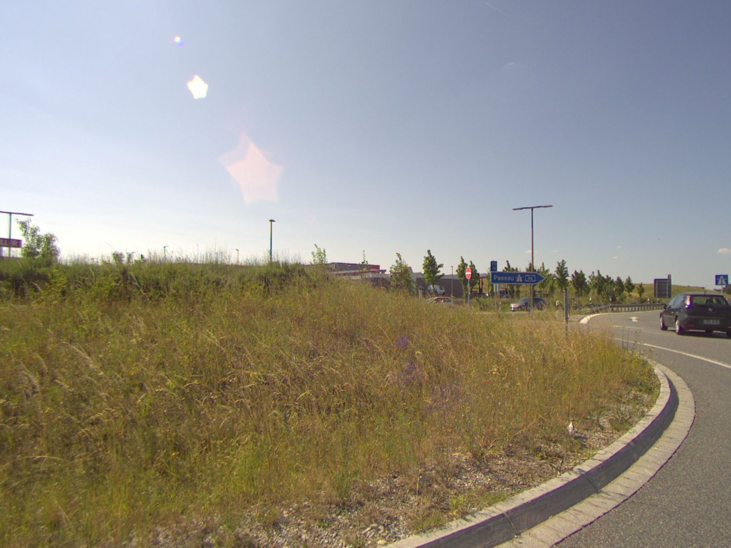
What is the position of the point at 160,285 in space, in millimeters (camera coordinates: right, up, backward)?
(-3618, -192, -8038)

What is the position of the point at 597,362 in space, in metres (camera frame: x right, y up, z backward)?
(3.44, -1.26, -6.91)

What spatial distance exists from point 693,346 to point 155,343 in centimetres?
1241

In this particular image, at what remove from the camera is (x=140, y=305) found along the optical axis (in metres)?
7.19

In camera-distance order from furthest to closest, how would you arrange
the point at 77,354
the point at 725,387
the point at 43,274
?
the point at 43,274
the point at 725,387
the point at 77,354

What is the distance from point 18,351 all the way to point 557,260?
84255 mm

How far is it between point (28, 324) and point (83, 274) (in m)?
2.38

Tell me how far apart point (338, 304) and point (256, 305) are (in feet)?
5.05

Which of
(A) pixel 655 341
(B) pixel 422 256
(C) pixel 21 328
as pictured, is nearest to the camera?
(C) pixel 21 328

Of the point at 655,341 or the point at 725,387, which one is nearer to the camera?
the point at 725,387

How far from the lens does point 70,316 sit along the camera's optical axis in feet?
19.2

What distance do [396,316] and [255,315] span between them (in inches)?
96.2

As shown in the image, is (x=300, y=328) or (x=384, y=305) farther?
(x=384, y=305)

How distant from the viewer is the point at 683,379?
735 cm

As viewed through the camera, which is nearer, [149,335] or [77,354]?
[77,354]

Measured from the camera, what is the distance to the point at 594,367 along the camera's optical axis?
6.57 m

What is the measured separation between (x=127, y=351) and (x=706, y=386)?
795cm

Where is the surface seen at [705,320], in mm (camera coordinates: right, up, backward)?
(11115, -1457, -15337)

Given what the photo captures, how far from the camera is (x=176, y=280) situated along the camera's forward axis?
25.9 ft

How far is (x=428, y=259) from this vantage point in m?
58.1

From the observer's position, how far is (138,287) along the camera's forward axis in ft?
27.9

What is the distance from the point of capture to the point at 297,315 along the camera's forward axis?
333 inches

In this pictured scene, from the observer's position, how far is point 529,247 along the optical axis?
31.4 m
